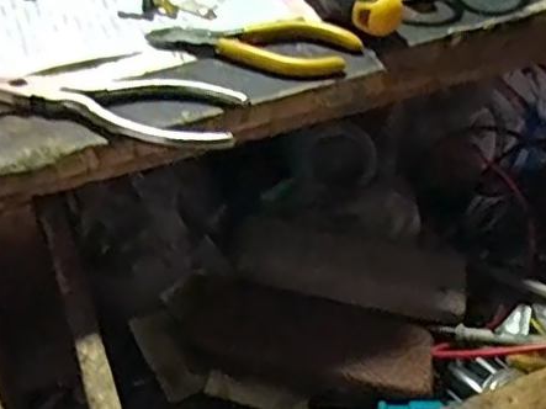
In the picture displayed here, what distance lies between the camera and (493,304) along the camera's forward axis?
508mm

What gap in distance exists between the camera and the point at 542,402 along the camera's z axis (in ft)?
1.10

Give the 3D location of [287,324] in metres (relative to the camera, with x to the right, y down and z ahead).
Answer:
(0.009, 0.074, 0.452)

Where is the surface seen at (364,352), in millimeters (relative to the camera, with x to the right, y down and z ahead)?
(55, 89, 442)

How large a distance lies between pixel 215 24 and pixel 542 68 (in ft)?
0.84

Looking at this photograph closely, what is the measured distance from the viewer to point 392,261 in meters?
0.49

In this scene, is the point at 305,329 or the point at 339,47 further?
the point at 305,329

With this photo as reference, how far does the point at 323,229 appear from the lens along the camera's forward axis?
50.2 cm

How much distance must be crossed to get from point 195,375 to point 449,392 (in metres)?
0.15

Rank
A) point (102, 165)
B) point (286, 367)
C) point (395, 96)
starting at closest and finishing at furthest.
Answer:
point (102, 165) < point (286, 367) < point (395, 96)

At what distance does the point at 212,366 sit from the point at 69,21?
219mm

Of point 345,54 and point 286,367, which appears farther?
point 286,367

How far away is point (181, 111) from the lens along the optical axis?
0.36 meters

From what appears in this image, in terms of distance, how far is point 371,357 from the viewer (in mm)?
440

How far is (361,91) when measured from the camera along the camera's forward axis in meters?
0.39

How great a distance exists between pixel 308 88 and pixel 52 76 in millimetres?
130

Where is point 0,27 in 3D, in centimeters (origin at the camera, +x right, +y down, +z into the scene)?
(-15.5, -10.0, 41.0)

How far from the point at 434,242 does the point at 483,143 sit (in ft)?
0.32

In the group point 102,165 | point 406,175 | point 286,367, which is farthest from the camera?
point 406,175

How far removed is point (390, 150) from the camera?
1.819 ft

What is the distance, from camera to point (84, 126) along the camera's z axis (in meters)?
0.35

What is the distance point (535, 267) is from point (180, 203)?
244 millimetres

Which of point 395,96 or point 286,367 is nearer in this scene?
point 286,367
